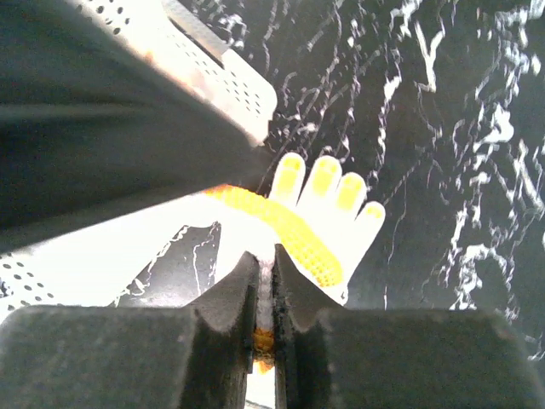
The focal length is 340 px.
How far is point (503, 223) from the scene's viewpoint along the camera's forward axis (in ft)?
1.14

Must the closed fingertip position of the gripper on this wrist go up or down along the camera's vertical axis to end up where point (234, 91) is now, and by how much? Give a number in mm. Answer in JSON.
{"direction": "up", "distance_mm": 134}

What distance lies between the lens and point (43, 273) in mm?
339

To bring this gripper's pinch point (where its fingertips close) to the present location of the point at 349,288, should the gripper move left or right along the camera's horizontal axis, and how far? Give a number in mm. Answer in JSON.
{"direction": "right", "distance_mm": 81}

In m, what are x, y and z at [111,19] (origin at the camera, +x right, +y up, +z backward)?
(-0.165, 0.192, -0.336)

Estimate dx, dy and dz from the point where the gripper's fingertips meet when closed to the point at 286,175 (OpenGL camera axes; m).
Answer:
(0.016, 0.054, -0.201)

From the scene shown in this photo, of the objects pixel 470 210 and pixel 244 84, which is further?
pixel 470 210

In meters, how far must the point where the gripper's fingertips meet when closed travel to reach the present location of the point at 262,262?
0.03

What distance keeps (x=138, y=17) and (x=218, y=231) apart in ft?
0.81

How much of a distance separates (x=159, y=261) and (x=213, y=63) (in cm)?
20.4

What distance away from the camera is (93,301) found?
0.34 metres

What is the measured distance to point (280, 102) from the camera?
0.36 meters

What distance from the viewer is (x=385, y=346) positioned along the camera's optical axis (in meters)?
0.03

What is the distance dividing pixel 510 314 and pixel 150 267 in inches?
14.70

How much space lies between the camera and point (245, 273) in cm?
10.5

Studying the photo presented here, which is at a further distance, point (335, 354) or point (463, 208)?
point (463, 208)

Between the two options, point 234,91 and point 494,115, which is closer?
point 234,91

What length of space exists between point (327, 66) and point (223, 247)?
227 mm

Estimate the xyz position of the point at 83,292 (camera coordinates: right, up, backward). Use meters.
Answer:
(-0.197, -0.088, -0.345)

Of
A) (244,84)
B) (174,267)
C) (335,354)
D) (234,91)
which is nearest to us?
(335,354)

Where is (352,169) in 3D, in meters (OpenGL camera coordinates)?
(0.085, 0.041, -0.355)

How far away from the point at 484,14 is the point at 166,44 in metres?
0.36

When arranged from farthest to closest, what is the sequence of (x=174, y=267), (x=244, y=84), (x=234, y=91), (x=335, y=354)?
(x=174, y=267), (x=234, y=91), (x=244, y=84), (x=335, y=354)

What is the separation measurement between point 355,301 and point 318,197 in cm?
11.3

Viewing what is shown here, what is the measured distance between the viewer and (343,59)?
1.208 feet

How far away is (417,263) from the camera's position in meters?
0.34

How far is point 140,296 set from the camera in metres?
0.34
